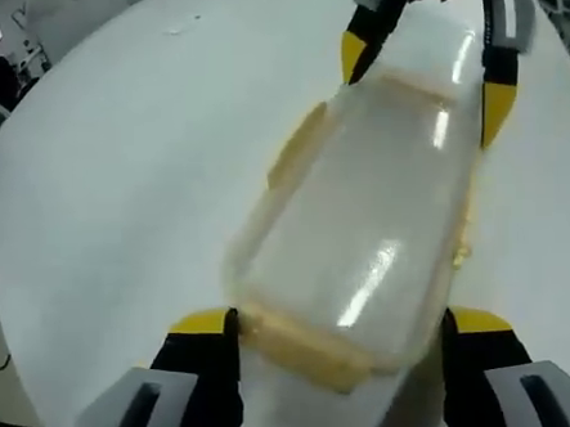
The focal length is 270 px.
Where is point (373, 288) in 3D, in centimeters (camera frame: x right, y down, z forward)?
(3.9, 3.5, 11.6)

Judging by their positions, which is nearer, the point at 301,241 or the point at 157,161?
the point at 301,241

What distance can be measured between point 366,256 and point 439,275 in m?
0.04

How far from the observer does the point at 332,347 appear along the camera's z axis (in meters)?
0.11

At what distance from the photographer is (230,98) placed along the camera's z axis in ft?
0.70

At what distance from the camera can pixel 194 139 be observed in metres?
0.20

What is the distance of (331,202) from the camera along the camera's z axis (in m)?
0.14

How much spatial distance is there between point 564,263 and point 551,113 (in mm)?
160

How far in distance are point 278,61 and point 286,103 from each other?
68mm

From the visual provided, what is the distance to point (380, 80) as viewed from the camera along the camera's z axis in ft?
0.64

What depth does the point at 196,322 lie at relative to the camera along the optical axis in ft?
0.33

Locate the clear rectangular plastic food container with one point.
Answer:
(362,242)

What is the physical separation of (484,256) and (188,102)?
25.7cm

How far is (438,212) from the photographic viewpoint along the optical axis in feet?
0.43

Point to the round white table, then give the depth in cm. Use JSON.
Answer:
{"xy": [124, 184], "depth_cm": 19.2}

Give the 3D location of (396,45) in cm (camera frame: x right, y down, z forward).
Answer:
(10.8, -17.1, 22.2)

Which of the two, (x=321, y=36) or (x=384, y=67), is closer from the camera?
(x=384, y=67)

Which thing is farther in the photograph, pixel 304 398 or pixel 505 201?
pixel 505 201

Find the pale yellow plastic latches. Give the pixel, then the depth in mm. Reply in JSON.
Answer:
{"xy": [295, 151], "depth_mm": 173}

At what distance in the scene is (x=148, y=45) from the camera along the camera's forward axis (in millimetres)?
333
